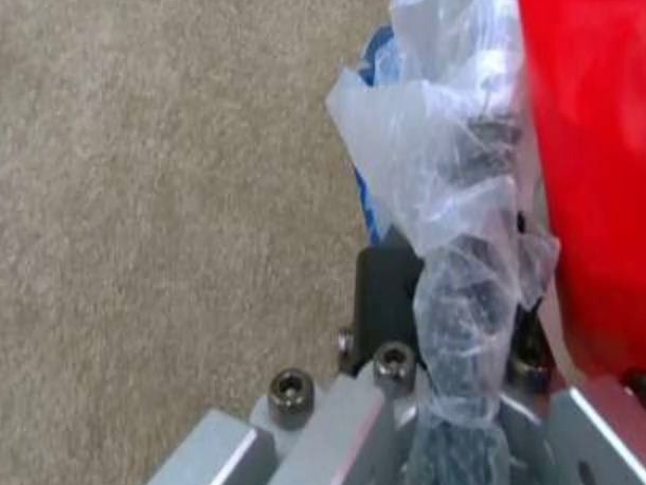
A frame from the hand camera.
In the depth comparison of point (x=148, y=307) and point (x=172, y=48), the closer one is point (x=148, y=307).
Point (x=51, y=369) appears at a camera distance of 41 centimetres.
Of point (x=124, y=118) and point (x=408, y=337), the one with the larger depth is point (x=124, y=118).
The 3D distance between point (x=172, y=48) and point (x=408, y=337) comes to 45 centimetres.
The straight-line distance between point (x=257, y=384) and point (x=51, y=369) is 15 centimetres.
